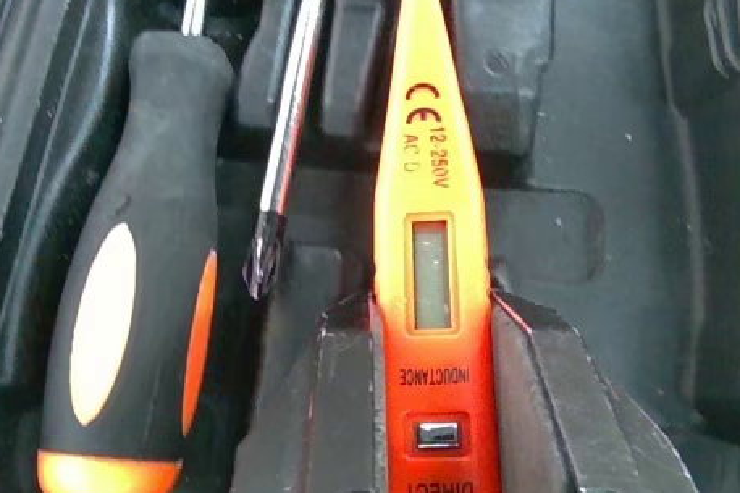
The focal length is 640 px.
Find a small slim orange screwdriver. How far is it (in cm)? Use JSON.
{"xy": [430, 273], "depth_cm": 9.0}
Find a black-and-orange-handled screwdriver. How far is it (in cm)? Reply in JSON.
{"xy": [130, 330], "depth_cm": 9.4}
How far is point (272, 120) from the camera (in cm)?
11.3
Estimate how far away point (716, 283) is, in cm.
11.6
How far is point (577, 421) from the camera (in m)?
0.064
